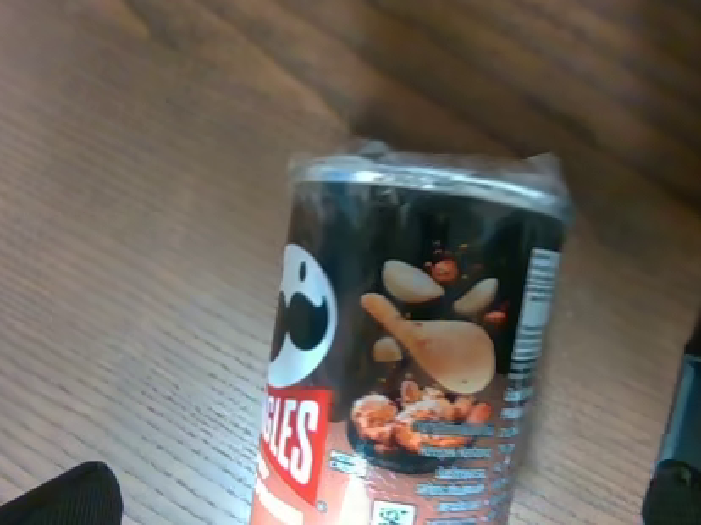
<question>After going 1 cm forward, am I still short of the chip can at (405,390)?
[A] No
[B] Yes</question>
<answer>[B] Yes</answer>
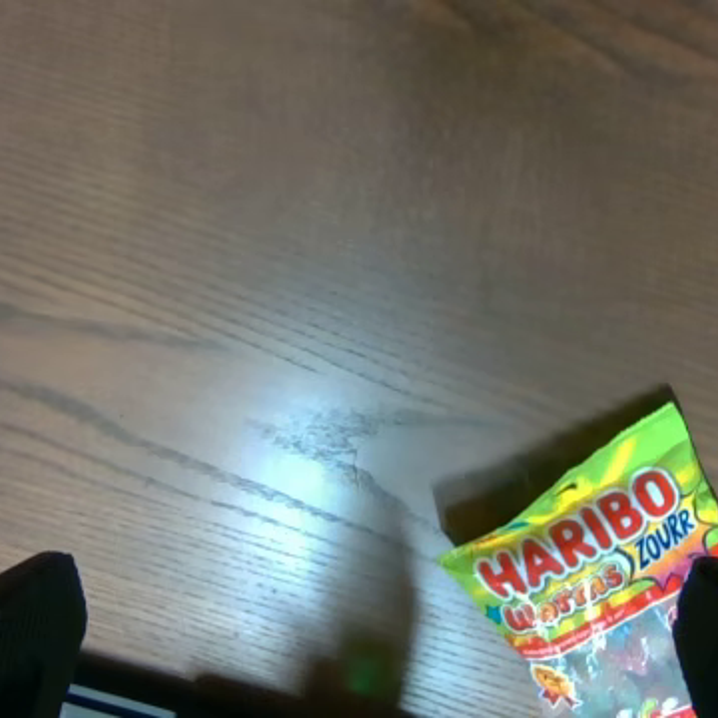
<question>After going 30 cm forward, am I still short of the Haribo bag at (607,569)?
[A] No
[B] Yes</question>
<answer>[A] No</answer>
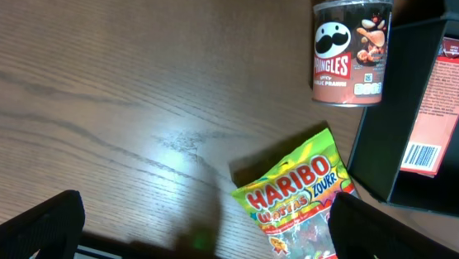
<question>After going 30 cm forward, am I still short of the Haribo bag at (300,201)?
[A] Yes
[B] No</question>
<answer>[B] No</answer>
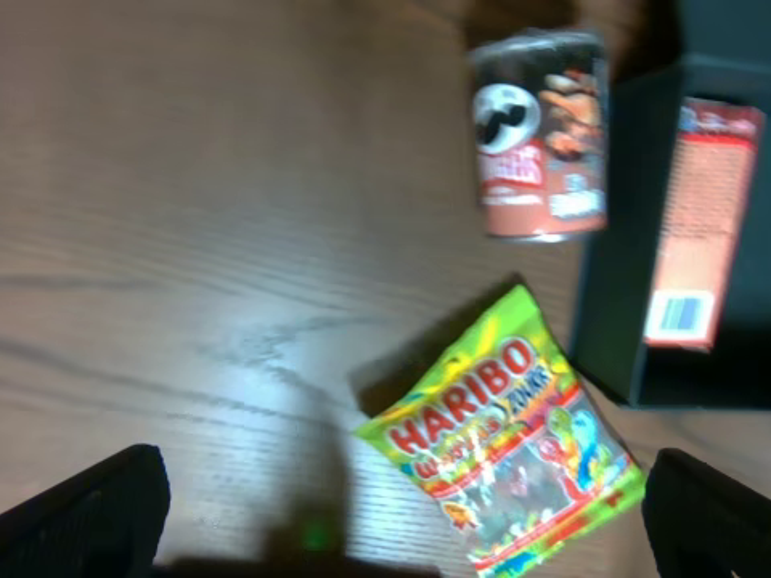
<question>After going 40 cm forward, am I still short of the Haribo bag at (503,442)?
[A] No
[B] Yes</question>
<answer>[A] No</answer>
